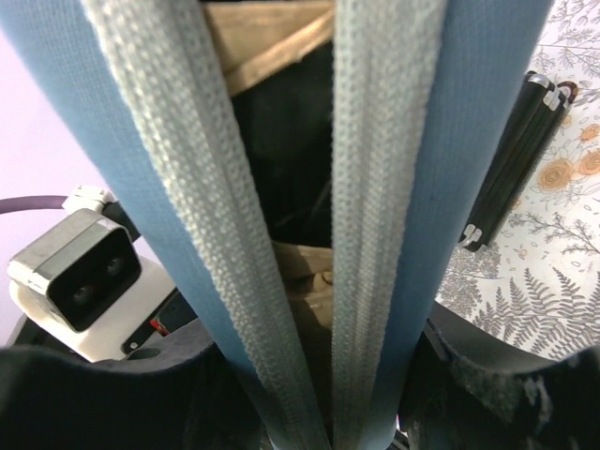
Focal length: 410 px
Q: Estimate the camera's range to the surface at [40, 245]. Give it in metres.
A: 0.182 metres
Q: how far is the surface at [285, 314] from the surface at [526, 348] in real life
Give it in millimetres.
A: 392 millimetres
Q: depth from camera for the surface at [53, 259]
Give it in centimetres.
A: 17.9 centimetres
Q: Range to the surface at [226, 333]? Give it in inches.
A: 3.0 inches
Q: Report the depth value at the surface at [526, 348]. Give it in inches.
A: 14.9 inches
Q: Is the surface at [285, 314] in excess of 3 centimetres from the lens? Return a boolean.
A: true
